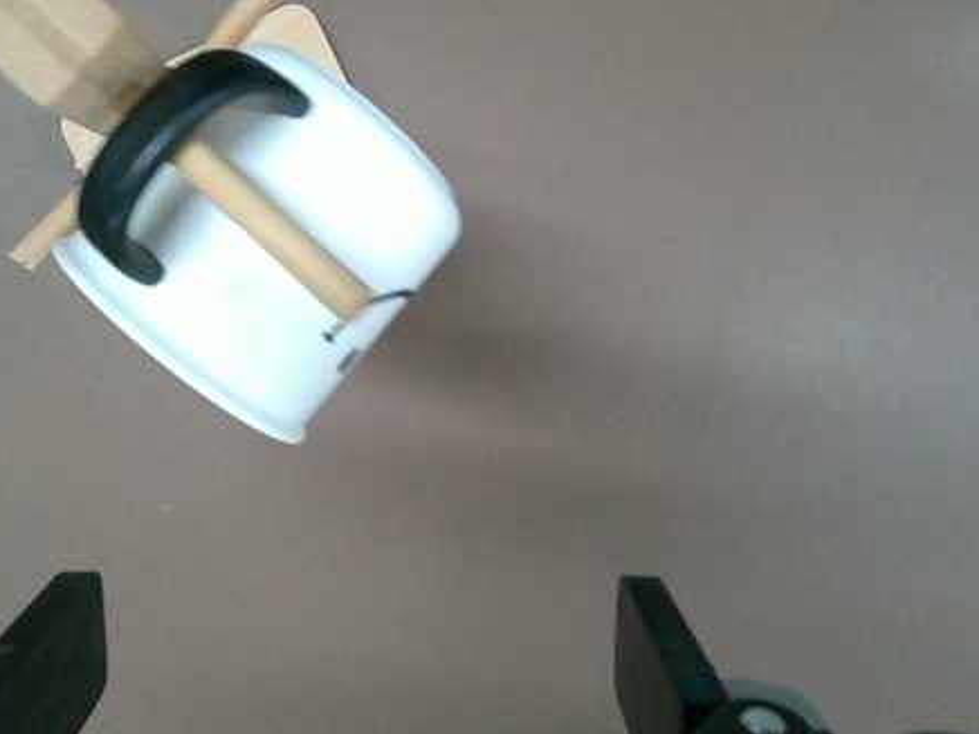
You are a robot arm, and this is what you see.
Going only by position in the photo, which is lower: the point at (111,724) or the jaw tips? the point at (111,724)
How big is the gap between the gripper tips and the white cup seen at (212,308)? around 0.095 metres
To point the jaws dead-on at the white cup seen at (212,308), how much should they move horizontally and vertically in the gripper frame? 0.042 metres to the left and 0.053 metres up
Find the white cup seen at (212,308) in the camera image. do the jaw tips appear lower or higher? lower
